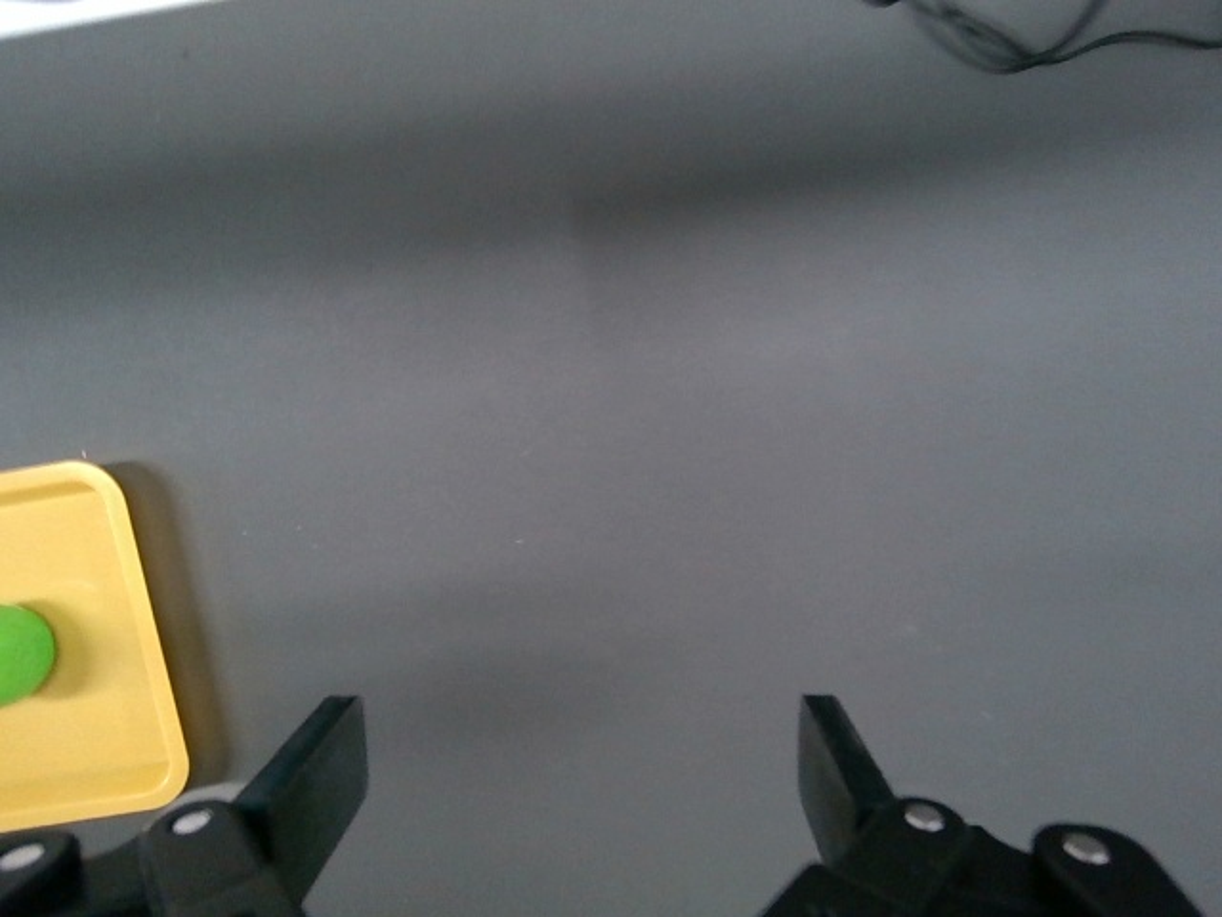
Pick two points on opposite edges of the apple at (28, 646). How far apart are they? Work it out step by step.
Real size ~ 6.3 cm
Endpoints: (28, 610), (28, 696)
Apparent size = 696 - 610 = 86 px
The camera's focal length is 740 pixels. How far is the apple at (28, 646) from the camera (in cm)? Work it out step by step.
Depth = focal length * real size / apparent size = 740 * 6.3 / 86 = 54.2 cm
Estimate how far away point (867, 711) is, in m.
0.550
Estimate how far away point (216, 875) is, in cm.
9.0
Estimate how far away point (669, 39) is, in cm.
50.1
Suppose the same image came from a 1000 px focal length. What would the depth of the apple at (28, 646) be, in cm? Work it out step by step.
Depth = focal length * real size / apparent size = 1000 * 6.3 / 86 = 73.3 cm
